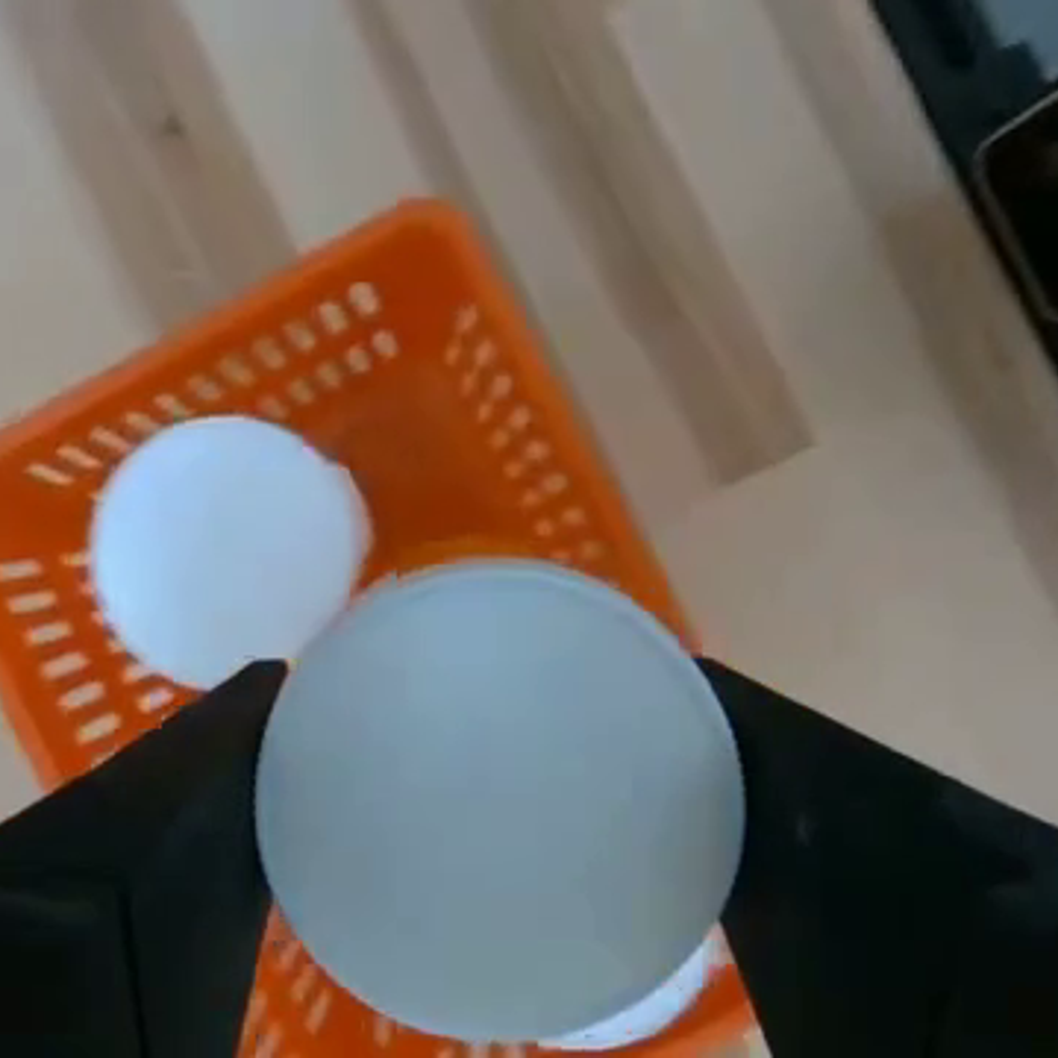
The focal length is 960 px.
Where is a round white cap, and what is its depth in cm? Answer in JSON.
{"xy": [498, 806], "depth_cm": 8.7}
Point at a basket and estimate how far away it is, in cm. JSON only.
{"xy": [374, 351], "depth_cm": 20.4}
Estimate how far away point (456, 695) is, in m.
0.09
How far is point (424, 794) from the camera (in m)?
0.09
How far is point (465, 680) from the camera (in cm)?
8.5
